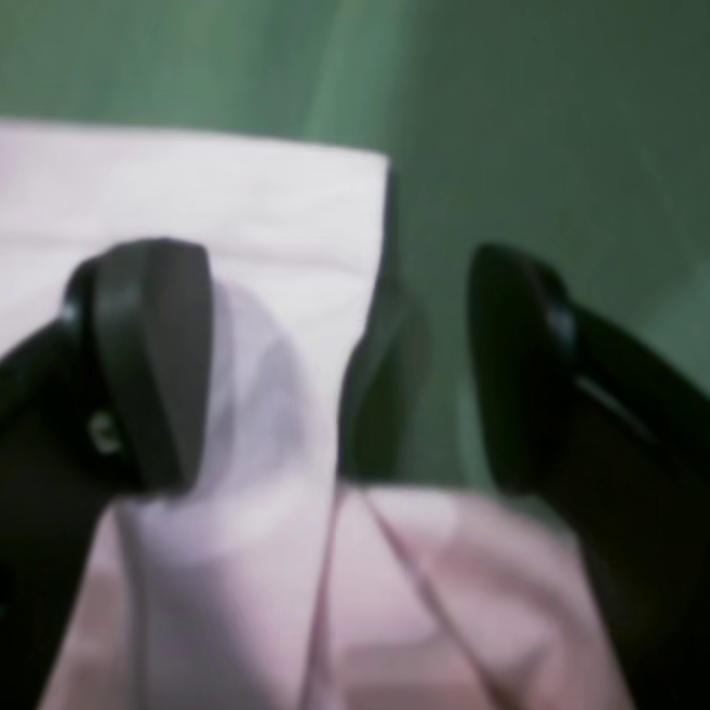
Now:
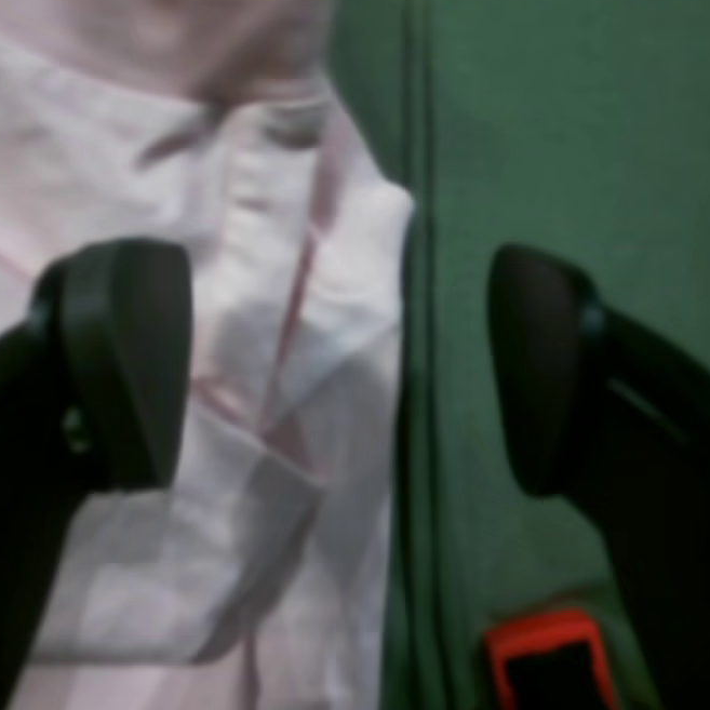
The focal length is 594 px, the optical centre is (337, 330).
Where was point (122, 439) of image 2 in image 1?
on the gripper
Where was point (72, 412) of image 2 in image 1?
on the gripper
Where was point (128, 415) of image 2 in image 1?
on the gripper
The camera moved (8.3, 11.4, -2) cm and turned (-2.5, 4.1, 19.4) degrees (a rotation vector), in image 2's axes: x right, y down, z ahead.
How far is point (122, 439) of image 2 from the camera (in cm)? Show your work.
In image 1: it moves with the camera, so can't triangulate
Depth ≈ 8.0 cm
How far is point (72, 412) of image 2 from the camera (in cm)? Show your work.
In image 1: it moves with the camera, so can't triangulate
Depth ≈ 7.8 cm
